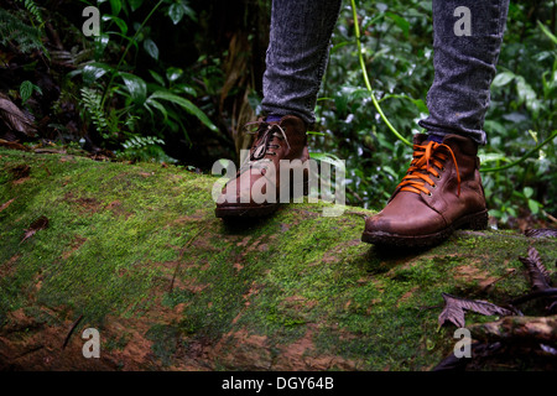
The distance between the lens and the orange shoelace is 116.1 cm.
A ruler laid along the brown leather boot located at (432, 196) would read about 26.5 cm.
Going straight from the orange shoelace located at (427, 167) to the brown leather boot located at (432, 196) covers 6.5 cm.
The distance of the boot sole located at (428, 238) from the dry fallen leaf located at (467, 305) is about 18.8 cm.
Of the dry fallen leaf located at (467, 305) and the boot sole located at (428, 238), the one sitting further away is the boot sole.
